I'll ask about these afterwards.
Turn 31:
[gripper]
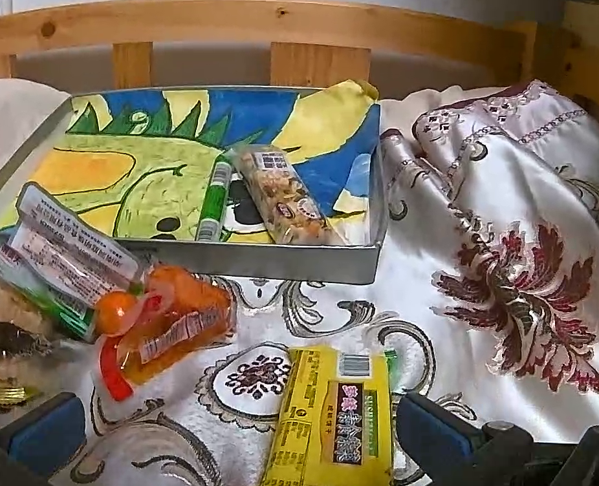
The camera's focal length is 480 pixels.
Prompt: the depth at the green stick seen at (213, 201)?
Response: I'd estimate 14.9 in.

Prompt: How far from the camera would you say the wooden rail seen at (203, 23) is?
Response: Depth: 20.0 in.

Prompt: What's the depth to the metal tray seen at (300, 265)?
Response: Roughly 12.8 in.

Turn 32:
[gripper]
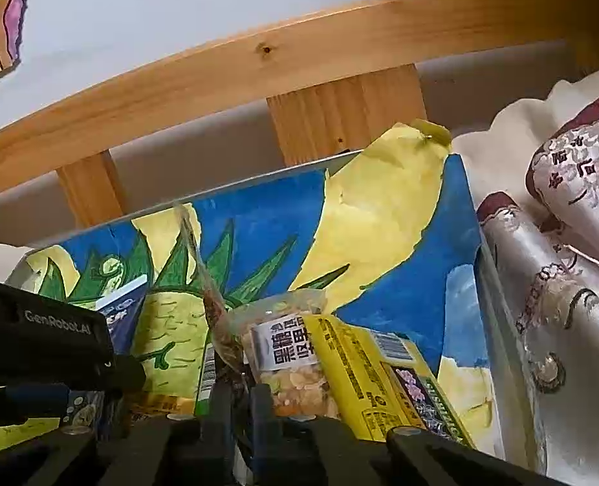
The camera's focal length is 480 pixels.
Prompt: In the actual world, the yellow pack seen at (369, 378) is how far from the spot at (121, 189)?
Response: It comes to 11.7 in.

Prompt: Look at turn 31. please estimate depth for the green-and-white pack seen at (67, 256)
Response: 10.9 in from the camera.

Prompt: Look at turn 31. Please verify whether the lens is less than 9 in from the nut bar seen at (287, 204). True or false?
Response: false

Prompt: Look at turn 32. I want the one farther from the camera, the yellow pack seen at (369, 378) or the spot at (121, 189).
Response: The farther one is the spot at (121, 189).

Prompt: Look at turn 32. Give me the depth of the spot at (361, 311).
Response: 9.6 in.

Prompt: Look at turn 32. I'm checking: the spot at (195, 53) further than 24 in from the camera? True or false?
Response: false

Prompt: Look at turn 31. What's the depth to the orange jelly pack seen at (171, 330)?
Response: Maybe 10.1 in.

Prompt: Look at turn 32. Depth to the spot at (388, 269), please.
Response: 10.3 in, roughly.

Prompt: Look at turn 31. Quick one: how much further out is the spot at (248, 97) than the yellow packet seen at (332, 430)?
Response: The spot at (248, 97) is 12.4 in farther back.

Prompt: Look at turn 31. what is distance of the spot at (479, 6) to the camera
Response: Around 22.6 in.

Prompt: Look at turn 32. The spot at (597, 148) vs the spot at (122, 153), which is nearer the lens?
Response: The spot at (597, 148), I think.

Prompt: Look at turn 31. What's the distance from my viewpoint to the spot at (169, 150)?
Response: The depth is 18.6 in.

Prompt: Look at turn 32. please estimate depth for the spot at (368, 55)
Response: Roughly 13.4 in.

